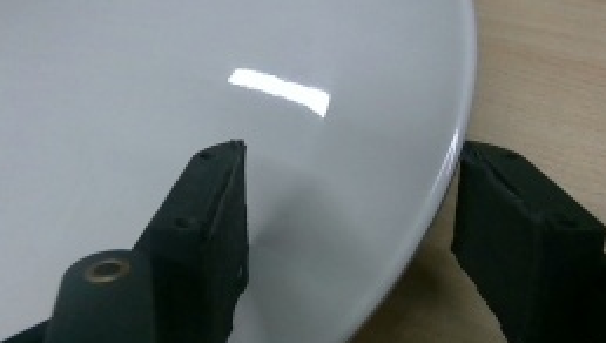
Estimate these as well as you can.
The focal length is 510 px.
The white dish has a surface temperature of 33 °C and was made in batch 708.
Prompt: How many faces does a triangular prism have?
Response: Five faces

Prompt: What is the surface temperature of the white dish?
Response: 33 °C

Prompt: Say the depth of the spot at [435, 88].
Response: 9.6 cm

Prompt: Distance from camera to the spot at [19, 217]: does it exceed 7 cm? Yes or no?
Response: yes

Prompt: Which is nearer in depth, the spot at [520, 222] or the top plate at [106, 64]?
Response: the spot at [520, 222]

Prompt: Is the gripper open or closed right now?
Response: The gripper is open, with a gap between its two fingers.

Prompt: Tell me if the spot at [306, 38] is nearer to the camera than 30 cm. Yes or no?
Response: yes

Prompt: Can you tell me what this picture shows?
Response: Two dark gripper fingers sit on either side of the rim of a glossy white dish on a light wooden surface.

